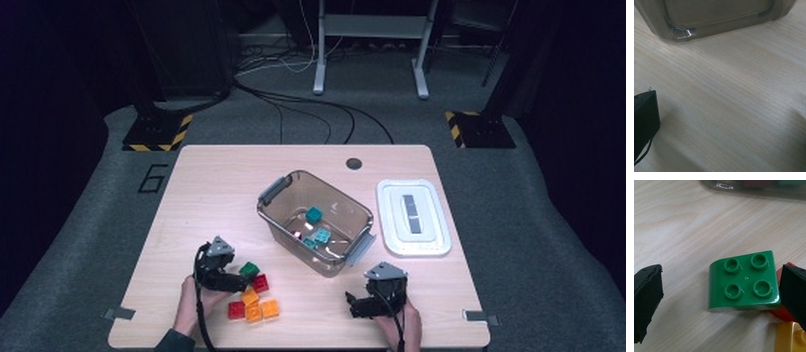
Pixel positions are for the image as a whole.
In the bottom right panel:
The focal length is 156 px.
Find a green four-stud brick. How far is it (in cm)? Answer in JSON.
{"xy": [743, 284], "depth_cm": 10.1}
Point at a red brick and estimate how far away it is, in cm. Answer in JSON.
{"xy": [782, 313], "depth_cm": 11.0}
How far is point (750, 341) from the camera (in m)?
0.108
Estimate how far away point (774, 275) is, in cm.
8.7
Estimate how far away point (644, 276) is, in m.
0.078
